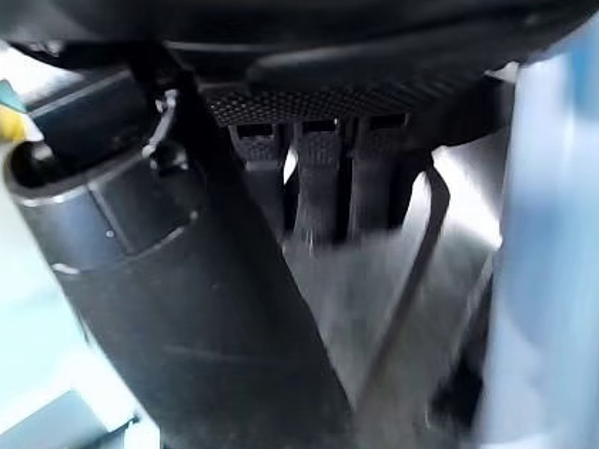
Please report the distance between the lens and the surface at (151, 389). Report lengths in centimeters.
6.3 centimeters

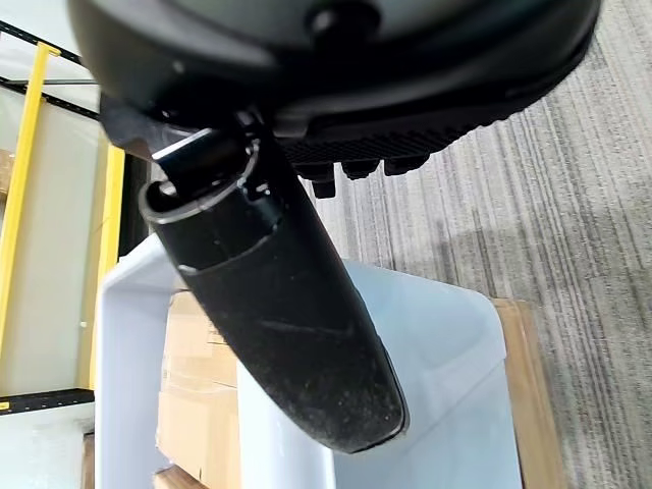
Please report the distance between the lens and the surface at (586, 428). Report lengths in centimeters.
40.1 centimeters

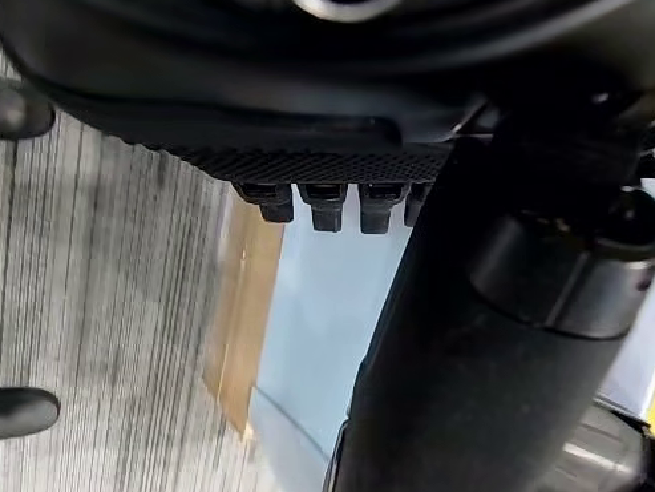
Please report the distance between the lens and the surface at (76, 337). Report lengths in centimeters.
57.2 centimeters

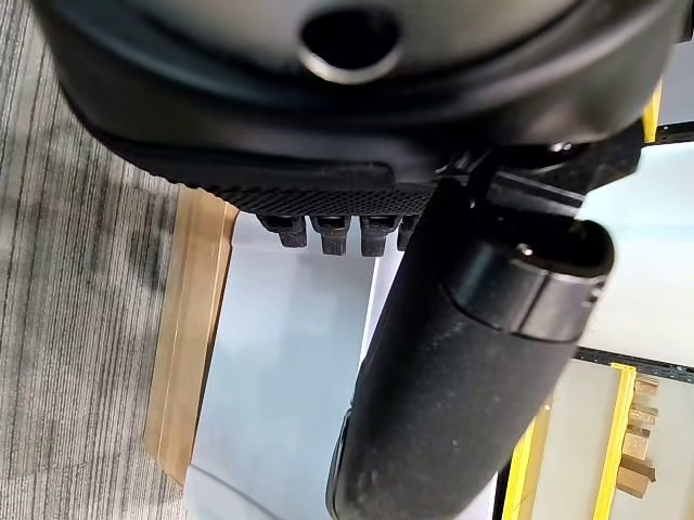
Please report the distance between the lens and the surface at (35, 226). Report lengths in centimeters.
44.1 centimeters

